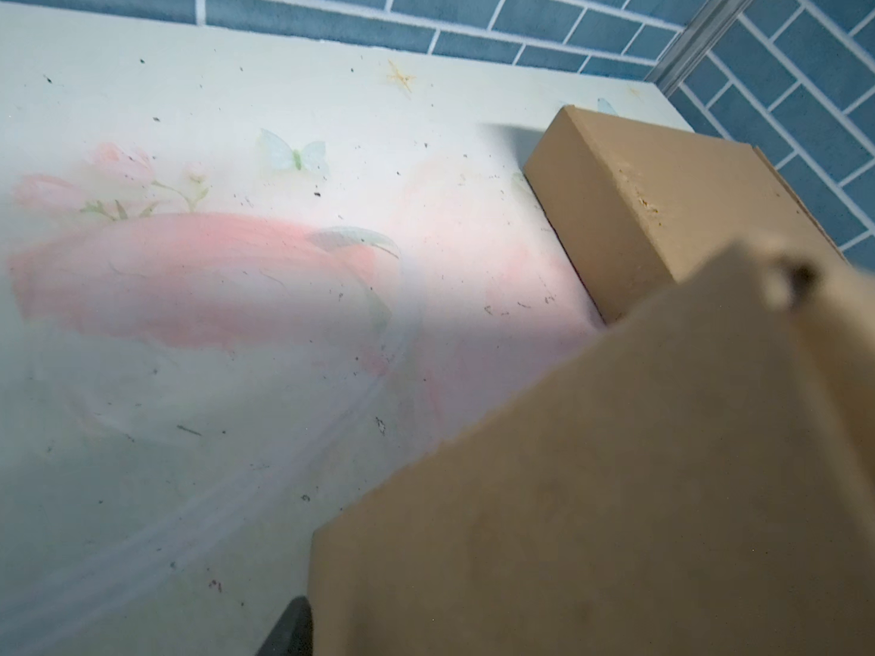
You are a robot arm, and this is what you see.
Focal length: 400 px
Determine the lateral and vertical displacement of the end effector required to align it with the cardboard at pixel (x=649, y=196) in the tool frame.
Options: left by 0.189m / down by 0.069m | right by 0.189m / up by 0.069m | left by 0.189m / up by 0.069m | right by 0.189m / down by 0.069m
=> right by 0.189m / up by 0.069m
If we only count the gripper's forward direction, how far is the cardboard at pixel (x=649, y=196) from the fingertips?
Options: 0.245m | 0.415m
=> 0.245m
